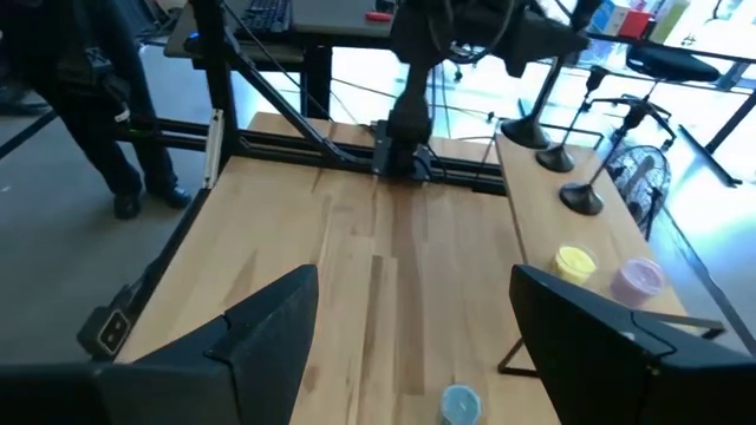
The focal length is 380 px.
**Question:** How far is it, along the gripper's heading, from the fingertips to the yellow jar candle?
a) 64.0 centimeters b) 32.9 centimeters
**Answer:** b

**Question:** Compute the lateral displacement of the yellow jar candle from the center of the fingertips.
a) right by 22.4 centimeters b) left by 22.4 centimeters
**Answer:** a

